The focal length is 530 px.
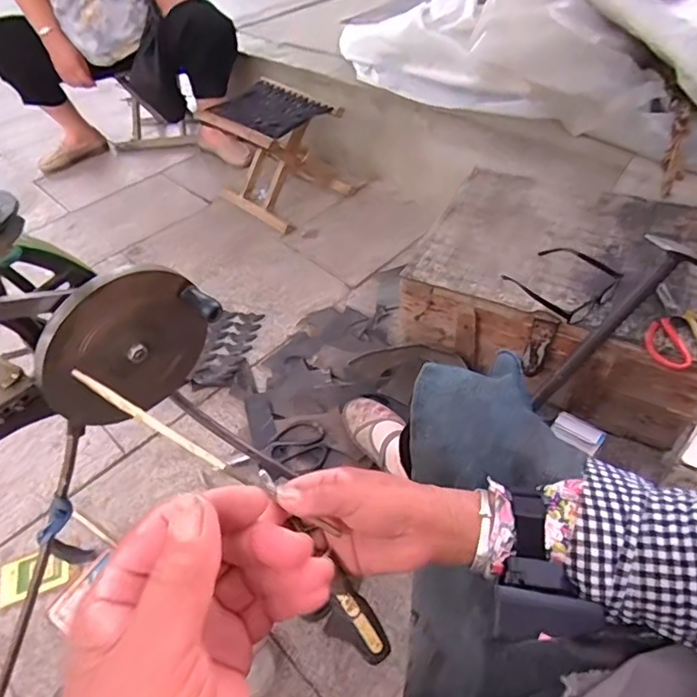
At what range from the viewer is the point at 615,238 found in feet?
2.976

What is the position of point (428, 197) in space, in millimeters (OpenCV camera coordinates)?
(214, -402, 1402)

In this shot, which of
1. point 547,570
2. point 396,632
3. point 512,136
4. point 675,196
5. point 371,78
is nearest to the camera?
point 547,570

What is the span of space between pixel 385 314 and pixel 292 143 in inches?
22.34

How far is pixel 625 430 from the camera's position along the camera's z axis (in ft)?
2.991

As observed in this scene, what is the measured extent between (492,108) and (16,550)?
1261 millimetres

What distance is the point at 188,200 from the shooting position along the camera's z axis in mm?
1508

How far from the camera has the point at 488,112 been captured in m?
1.166

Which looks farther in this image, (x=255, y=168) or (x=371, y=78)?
(x=255, y=168)

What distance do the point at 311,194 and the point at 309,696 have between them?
3.974ft

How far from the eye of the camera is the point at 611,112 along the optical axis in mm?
978

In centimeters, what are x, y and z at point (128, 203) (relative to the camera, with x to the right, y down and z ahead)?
(-66.7, -43.9, 158.9)

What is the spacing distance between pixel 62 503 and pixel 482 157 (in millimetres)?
1089

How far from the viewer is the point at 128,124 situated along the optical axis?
5.808 ft

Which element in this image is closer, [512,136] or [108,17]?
[512,136]

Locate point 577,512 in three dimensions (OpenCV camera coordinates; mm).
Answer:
(151, 108, 346)

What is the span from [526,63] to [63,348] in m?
0.989

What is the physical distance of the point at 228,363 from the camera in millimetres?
1121

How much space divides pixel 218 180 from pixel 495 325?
111.1 cm

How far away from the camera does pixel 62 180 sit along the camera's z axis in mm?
1673

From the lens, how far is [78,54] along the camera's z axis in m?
1.441

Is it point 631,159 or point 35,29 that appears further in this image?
point 35,29

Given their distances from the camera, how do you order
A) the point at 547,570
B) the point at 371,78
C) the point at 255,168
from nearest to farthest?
the point at 547,570 < the point at 371,78 < the point at 255,168
